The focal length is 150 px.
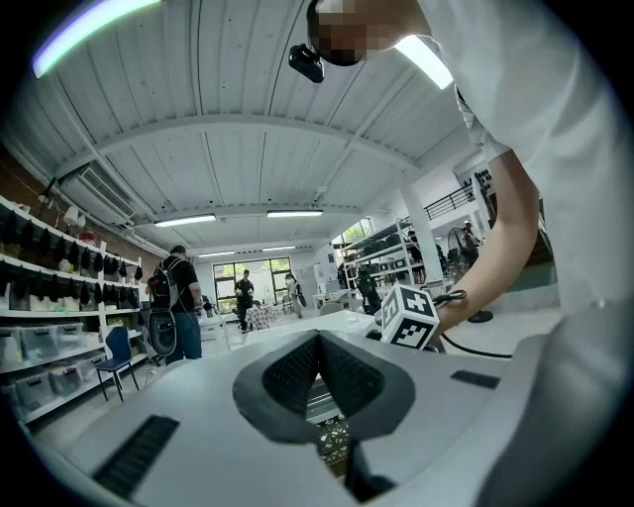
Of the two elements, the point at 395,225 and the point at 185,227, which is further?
the point at 185,227

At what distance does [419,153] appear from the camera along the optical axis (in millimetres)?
2163

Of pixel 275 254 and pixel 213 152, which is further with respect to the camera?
pixel 275 254

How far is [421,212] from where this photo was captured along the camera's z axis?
2.590 m

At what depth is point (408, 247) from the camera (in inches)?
104.76

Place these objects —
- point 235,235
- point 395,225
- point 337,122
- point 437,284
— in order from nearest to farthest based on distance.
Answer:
point 337,122
point 437,284
point 395,225
point 235,235

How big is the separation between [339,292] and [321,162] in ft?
9.578

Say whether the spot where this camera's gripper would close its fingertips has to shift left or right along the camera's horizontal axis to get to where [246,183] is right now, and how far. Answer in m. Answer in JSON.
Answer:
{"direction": "left", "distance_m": 1.226}

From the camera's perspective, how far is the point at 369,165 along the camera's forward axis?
246.2cm

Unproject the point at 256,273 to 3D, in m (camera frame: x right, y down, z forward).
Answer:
(-2.019, 0.631, 4.853)

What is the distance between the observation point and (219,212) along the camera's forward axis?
274.4cm

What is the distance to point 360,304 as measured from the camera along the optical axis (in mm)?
4023

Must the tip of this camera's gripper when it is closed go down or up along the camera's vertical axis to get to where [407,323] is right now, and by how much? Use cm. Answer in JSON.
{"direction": "down", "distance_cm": 4.2}

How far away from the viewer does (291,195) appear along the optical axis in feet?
9.901

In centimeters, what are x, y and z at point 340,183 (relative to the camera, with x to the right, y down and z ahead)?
(51.1, -149.3, 292.1)

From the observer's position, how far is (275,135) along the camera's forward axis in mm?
1586

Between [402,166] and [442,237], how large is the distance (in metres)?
7.292

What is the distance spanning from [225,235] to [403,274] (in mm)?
5022

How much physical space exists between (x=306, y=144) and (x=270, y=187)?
3.653 feet

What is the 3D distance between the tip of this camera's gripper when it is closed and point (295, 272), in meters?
5.044

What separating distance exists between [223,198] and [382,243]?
337.7cm

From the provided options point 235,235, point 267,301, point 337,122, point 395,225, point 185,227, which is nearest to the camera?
point 337,122

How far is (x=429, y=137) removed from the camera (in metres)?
1.737

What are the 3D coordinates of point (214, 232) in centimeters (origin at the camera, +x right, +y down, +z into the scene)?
(-284.5, -64.9, 372.5)

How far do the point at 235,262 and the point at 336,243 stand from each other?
141.26 inches

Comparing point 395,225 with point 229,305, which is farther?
point 229,305

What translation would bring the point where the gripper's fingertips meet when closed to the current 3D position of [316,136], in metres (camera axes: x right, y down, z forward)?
(0.002, -1.511, 1.436)
